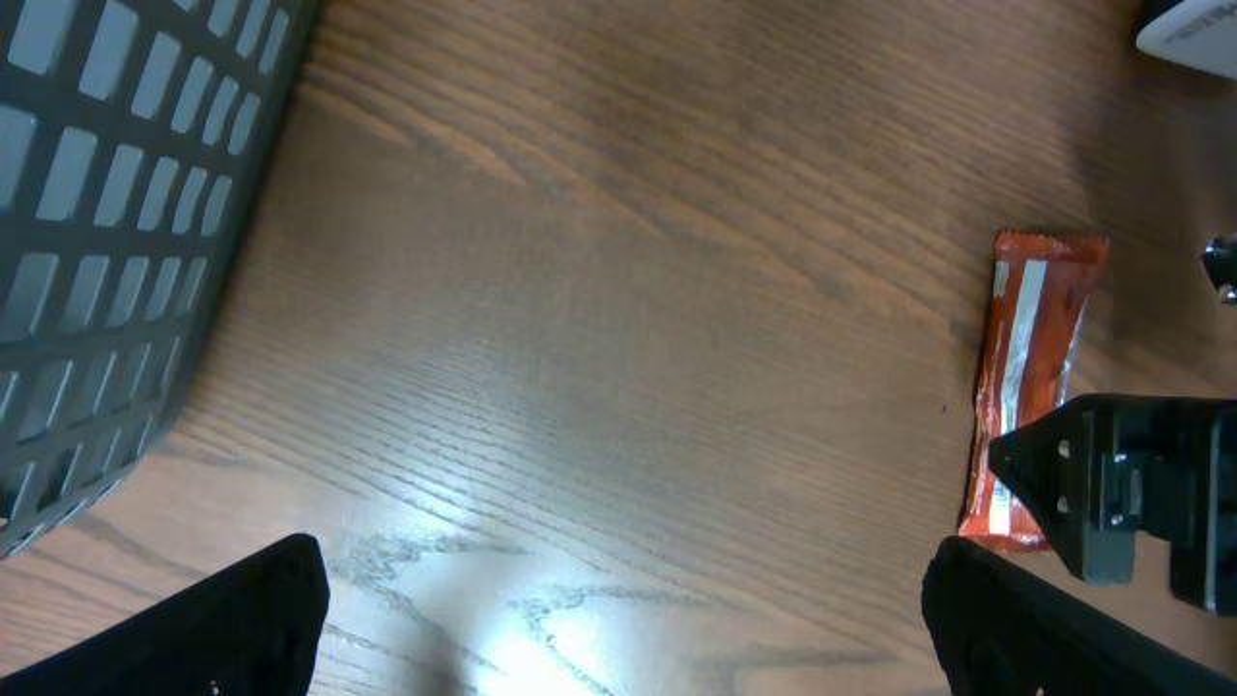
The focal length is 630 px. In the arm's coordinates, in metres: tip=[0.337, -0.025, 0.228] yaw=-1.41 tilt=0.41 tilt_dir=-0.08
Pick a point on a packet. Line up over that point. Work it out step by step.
Packet: at (1046, 273)
Going straight down, the gripper lands at: (574, 386)
Gap right in the image ≈ 0.258 m
Gap up in the image ≈ 0.063 m
Image right, in the arm's axes = (cos(yaw), sin(yaw)) = (cos(-1.41), sin(-1.41)) = (0.160, -0.987)
Image up, in the arm's axes = (-sin(yaw), cos(yaw)) = (0.987, 0.160)
Move = gap right * image right + gap up * image up = 0.258 * (0.160, -0.987) + 0.063 * (0.987, 0.160) = (0.103, -0.245) m
Target = tip + move = (0.337, -0.025) + (0.103, -0.245) = (0.440, -0.270) m
Distance to move = sqrt(0.103^2 + (-0.245)^2) = 0.266 m
Lined up before the move (within 0.02 m)? 0.266 >= 0.02, so no
